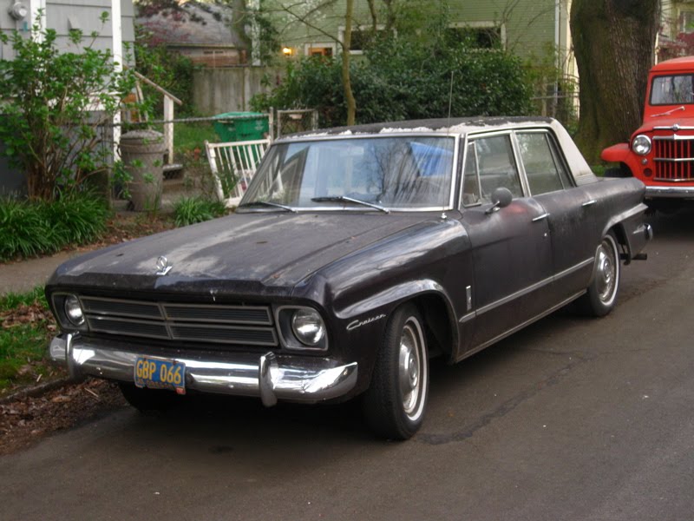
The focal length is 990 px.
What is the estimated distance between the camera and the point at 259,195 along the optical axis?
6.49m

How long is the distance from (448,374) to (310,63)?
10.3 m

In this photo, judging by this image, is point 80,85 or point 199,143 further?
point 199,143

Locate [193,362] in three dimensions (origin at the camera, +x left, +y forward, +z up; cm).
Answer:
(75, 480, -50)

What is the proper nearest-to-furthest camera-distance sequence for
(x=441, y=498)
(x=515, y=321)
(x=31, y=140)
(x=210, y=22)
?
1. (x=441, y=498)
2. (x=515, y=321)
3. (x=31, y=140)
4. (x=210, y=22)

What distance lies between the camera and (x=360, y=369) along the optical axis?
187 inches

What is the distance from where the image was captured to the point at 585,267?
715cm

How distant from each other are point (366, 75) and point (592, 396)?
1060cm

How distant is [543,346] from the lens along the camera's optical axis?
704 cm

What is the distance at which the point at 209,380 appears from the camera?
473 cm

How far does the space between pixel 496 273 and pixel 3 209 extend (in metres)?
6.02

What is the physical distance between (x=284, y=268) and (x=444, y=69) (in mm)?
12568

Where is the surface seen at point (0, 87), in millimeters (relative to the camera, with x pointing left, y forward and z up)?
(3630, 10328, 1813)

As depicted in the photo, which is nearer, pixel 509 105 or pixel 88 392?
pixel 88 392

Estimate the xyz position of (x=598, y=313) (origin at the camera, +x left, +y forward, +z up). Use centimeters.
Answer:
(-197, 772, -42)

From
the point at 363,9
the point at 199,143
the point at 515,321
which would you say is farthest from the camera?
the point at 363,9

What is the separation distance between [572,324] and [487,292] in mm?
2083

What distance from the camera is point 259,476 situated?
15.6 ft

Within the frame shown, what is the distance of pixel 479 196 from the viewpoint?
6141mm

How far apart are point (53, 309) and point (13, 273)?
4.07 metres

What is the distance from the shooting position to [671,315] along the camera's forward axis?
7.83 m

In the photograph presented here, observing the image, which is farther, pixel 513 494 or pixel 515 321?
pixel 515 321

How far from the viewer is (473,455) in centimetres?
493
